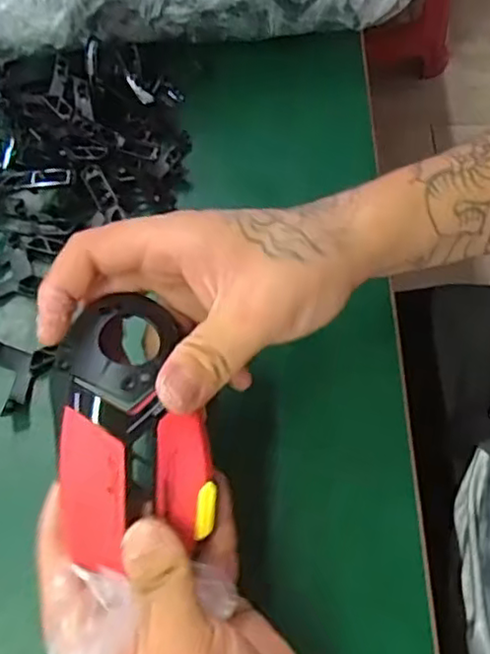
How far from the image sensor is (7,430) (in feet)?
1.237

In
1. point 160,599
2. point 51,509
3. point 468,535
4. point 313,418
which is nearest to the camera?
point 160,599

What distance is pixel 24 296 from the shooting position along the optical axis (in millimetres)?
409

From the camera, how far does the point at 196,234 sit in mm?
289

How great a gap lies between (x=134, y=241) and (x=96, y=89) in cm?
20.0

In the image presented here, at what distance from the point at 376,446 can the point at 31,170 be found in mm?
275

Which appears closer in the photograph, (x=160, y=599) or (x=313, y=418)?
(x=160, y=599)

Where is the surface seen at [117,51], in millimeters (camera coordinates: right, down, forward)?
(-89, -193, 456)

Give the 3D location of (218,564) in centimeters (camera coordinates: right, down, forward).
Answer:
(-1.1, 10.6, 31.1)

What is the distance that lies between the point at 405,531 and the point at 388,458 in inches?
1.56

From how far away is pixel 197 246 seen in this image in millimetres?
289

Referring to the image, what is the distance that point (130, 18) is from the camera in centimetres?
45.9

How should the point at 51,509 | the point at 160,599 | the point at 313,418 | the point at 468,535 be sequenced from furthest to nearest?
the point at 468,535 > the point at 313,418 > the point at 51,509 > the point at 160,599

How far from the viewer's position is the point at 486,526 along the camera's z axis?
0.407 m

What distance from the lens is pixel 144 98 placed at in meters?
0.440

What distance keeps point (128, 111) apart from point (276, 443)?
0.239m

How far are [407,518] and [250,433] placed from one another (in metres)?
0.100

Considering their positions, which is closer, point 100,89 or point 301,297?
point 301,297

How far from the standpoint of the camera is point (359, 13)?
1.488 feet

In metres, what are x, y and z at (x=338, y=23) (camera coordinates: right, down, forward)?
(0.069, -0.224, 0.466)

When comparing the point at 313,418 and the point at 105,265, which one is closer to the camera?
the point at 105,265

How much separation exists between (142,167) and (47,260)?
3.37 inches

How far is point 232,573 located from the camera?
12.31 inches
